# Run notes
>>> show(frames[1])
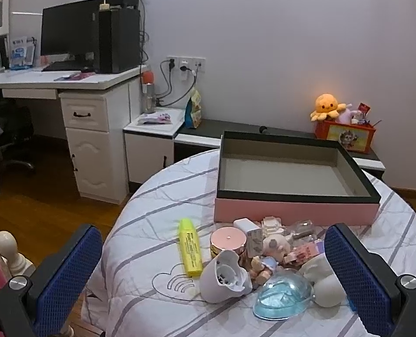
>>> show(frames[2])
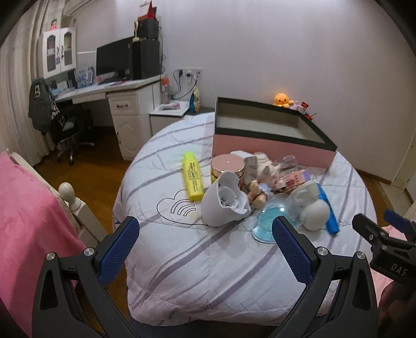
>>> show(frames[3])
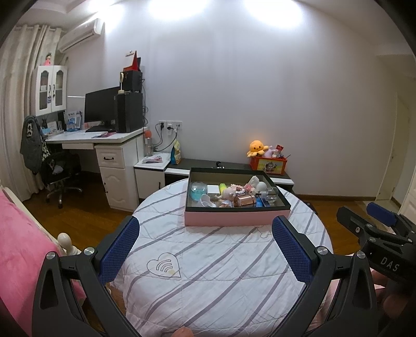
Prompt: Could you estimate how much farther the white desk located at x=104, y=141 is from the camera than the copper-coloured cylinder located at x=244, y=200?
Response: 0.70 m

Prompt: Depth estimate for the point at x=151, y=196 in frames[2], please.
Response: 0.22 m

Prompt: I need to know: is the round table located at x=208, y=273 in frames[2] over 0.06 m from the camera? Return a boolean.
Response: True

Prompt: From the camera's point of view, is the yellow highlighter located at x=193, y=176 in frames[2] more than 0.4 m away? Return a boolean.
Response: False

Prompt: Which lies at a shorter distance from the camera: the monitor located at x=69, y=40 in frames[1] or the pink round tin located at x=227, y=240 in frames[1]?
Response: The pink round tin

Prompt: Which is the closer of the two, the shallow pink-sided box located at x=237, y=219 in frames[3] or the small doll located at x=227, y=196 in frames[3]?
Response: The shallow pink-sided box

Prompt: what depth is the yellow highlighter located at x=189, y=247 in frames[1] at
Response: 0.35 m

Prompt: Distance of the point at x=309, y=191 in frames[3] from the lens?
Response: 1.72 m

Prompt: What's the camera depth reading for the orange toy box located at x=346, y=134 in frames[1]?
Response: 1.36 m

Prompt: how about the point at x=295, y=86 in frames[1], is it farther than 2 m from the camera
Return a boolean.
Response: False

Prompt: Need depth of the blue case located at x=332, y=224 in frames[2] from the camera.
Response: 0.17 m

